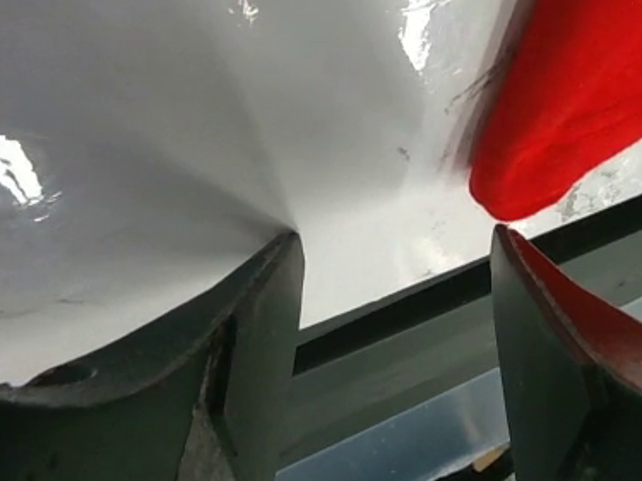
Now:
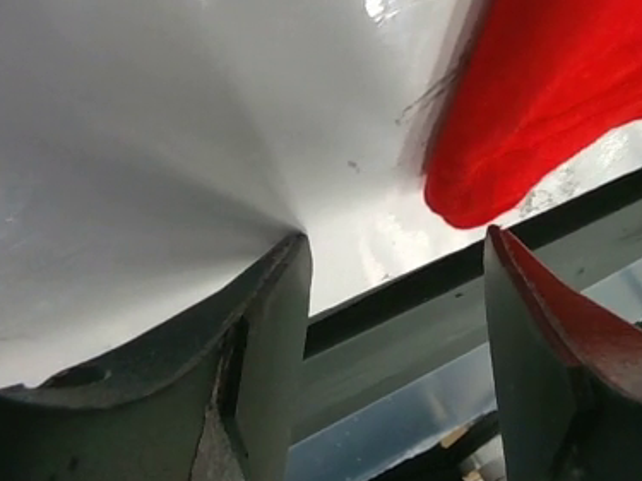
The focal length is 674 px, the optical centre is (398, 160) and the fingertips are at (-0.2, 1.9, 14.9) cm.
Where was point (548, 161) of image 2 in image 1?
[590, 159]
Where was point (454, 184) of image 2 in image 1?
[498, 175]
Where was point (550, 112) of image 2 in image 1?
[593, 107]
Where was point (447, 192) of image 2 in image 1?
[491, 183]
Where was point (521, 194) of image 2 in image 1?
[563, 190]
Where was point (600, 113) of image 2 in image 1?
out of view
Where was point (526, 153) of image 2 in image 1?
[568, 148]
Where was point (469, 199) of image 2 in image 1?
[512, 191]
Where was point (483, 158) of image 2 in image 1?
[526, 150]
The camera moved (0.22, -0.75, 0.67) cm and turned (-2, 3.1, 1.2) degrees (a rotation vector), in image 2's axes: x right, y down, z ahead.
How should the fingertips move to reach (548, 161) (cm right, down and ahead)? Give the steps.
Match in image 1: (590, 159)
Lens distortion: small
Corrected for the turn = (590, 159) rotated by (2, -3.1, -1.2) degrees = (551, 132)
Shift in y = 132 - 161 = -29 px
Pixels from centre = 132 - 160 = -28 px
Depth = (focal length · move down - pixels from centre · move ahead) / shift = (674 · (-0.75) - (-28) · 0.67) / (-29) = (-505.5 - (-18.76)) / (-29) = -486.74 / (-29) = 16.8 cm
Right of the camera = (x - centre x) · depth / focal length = (548 - 398) · 16.8 / 674 = 3.7 cm
Down from the camera = (y - centre y) · depth / focal length = (161 - 160) · 16.8 / 674 = 0.0 cm
From the fingertips = (right, down, depth) - fingertips = (3.7, 0.0, 16.8) - (-0.2, 1.9, 14.9) = (3.9, -1.9, 1.9) cm
If I closed now, would that point be between the fingertips? no
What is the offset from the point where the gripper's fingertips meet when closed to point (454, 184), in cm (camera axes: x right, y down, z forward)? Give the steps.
Match in image 1: (498, 175)
Lens distortion: small
Corrected for the turn = (498, 175) rotated by (2, -3.1, -1.2) degrees = (461, 150)
Shift in y = 150 - 184 = -34 px
Pixels from centre = 150 - 160 = -10 px
Depth = (focal length · move down - pixels from centre · move ahead) / shift = (674 · (-0.75) - (-10) · 0.67) / (-34) = (-505.5 - (-6.7)) / (-34) = -498.8 / (-34) = 14.7 cm
Right of the camera = (x - centre x) · depth / focal length = (454 - 398) · 14.7 / 674 = 1.2 cm
Down from the camera = (y - centre y) · depth / focal length = (184 - 160) · 14.7 / 674 = 0.5 cm
From the fingertips = (right, down, depth) - fingertips = (1.2, 0.5, 14.7) - (-0.2, 1.9, 14.9) = (1.4, -1.4, -0.2) cm
If I closed now, would that point be between the fingertips? maybe
